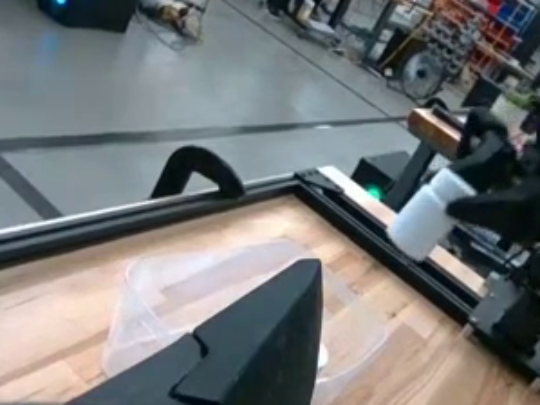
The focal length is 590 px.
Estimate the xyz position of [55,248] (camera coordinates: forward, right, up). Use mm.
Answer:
(557, -181, -40)

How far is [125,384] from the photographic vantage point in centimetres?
6.8

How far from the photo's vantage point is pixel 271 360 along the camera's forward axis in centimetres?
7.8

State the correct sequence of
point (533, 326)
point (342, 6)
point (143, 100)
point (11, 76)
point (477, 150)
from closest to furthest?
point (477, 150) < point (533, 326) < point (11, 76) < point (143, 100) < point (342, 6)

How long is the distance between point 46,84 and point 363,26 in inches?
126.17

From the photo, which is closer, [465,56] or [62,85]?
[62,85]

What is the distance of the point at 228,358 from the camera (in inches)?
2.80

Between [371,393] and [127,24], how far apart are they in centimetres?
378.9

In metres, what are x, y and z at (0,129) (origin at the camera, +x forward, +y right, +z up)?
(2.495, -1.004, 0.282)

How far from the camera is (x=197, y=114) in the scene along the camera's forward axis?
344.7 centimetres

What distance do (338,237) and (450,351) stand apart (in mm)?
221

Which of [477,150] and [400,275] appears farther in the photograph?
[400,275]

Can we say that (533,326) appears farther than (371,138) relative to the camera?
No

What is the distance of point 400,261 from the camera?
0.801m

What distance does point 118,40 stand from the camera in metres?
3.899

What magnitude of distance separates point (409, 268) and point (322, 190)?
0.182 meters

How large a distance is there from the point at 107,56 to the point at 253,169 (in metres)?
1.157

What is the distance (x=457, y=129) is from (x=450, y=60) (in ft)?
10.409

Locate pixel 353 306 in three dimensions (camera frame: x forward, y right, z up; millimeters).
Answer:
(680, 98, -121)

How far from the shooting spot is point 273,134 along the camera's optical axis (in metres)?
3.665

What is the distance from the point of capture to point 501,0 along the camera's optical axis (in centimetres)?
453.8

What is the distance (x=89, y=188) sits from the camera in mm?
2392

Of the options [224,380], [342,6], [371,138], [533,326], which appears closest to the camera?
[224,380]
